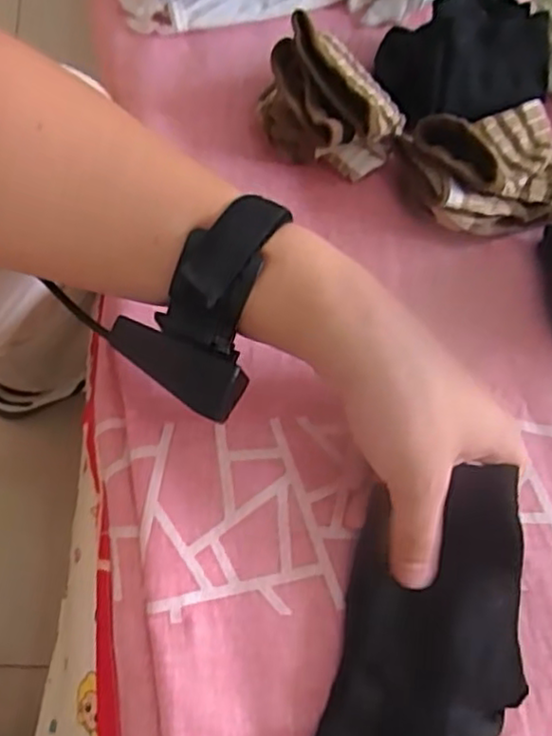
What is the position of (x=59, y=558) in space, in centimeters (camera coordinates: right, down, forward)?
(-28.5, 25.1, 82.7)

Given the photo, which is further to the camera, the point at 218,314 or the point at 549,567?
the point at 549,567

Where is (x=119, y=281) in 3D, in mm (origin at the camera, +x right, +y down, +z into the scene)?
(-78, -41, 326)

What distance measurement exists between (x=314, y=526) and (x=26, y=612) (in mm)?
578

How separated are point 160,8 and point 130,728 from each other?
46.9cm

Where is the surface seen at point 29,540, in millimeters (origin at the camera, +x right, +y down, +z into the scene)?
(-326, 229, 830)

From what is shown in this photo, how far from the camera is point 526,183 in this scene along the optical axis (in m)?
0.467

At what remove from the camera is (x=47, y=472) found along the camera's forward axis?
854 millimetres

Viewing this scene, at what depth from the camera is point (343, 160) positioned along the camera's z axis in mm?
467

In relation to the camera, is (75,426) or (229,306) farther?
(75,426)

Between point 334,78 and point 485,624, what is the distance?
314 millimetres

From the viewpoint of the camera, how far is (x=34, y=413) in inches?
33.54

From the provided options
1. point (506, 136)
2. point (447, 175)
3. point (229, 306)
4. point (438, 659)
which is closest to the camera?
point (229, 306)

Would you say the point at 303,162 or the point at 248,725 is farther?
the point at 303,162

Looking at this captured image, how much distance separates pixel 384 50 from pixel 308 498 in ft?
1.029

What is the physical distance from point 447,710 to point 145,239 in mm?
273

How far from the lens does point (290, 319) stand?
1.026 feet

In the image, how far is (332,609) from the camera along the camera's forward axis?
0.366 m

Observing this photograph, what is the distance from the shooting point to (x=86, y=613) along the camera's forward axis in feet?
1.322

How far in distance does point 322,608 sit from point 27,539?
590 millimetres

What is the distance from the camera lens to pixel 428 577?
0.348 m

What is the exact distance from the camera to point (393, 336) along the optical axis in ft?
0.994

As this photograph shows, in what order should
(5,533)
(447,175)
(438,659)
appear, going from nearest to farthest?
(438,659)
(447,175)
(5,533)
